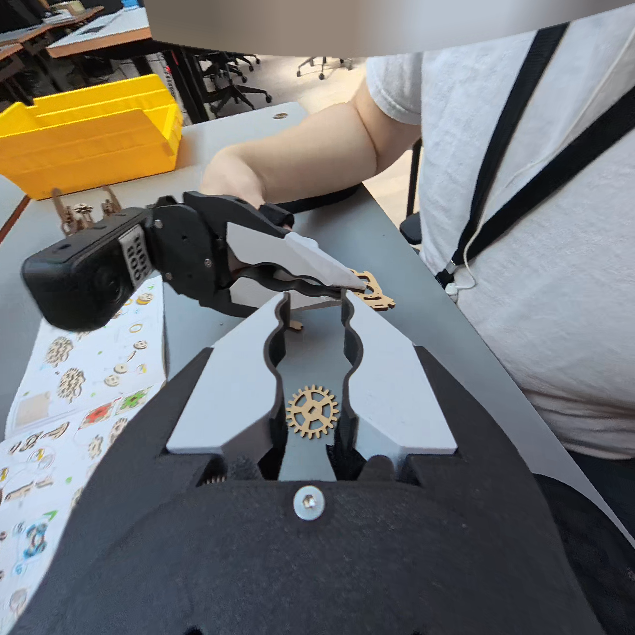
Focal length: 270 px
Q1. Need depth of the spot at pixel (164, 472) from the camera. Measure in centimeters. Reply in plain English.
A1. The spot at pixel (164, 472) appears at a camera distance of 6cm.

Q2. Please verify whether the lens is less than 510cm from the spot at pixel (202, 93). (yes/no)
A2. Yes.

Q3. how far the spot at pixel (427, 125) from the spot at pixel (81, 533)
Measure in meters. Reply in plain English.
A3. The actual distance between the spot at pixel (427, 125) and the spot at pixel (81, 533) is close to 0.33m.

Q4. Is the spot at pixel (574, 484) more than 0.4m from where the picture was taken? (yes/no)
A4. No.

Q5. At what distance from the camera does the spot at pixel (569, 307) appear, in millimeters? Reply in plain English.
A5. The spot at pixel (569, 307) appears at a camera distance of 175mm.

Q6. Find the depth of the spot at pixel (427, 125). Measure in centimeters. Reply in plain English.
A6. The spot at pixel (427, 125) sits 25cm from the camera.

